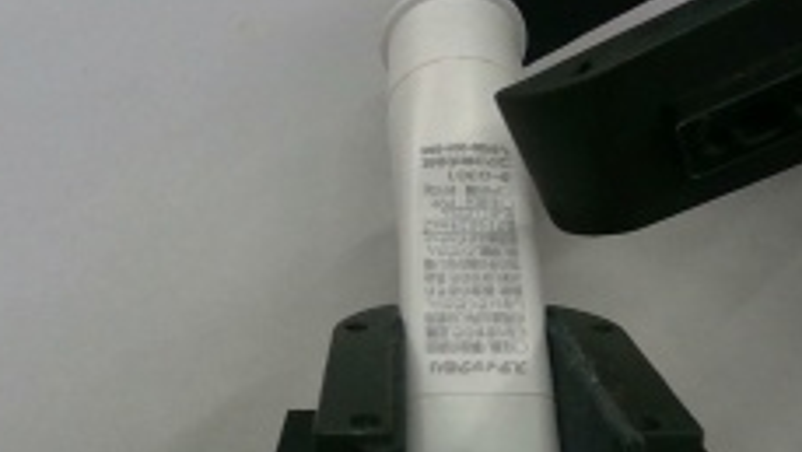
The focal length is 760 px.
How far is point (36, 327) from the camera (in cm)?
14.7
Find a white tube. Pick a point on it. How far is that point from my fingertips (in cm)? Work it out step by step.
Where the fingertips would meet: at (473, 369), depth ≈ 11.4 cm
White tube: at (464, 275), depth ≈ 9.1 cm
Ahead = object depth - fingertip depth = 9.1 - 11.4 = -2.3 cm
Right of the fingertips ≈ -0.3 cm
Down from the fingertips ≈ -1.3 cm
Total distance = √(ahead² + right² + down²) = √((-2.3)² + (-0.3)² + (-1.3)²) = 2.7 cm
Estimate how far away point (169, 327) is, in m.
0.149
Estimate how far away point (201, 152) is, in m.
0.177
